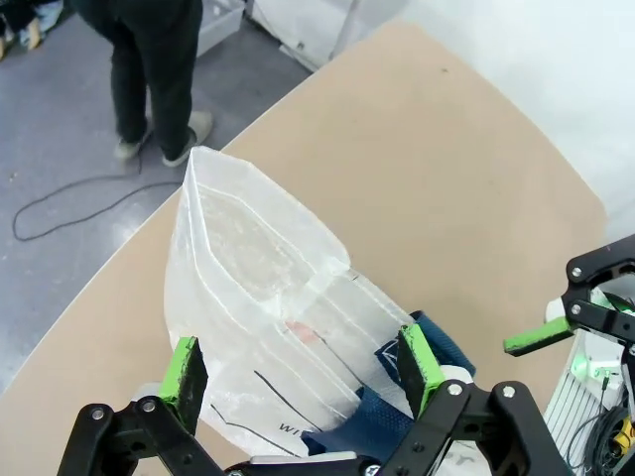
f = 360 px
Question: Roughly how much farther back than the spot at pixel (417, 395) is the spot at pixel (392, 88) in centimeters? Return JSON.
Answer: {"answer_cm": 43.2}

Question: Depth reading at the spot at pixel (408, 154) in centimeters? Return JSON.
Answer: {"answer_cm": 50.6}

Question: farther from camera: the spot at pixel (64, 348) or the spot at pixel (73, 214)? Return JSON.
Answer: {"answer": "spot at pixel (73, 214)"}

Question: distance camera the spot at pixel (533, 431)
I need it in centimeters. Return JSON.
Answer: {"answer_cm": 7.2}

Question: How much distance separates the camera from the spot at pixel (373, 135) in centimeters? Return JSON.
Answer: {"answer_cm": 50.0}

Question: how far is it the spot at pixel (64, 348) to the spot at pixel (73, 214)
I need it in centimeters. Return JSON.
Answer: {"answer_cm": 112.8}

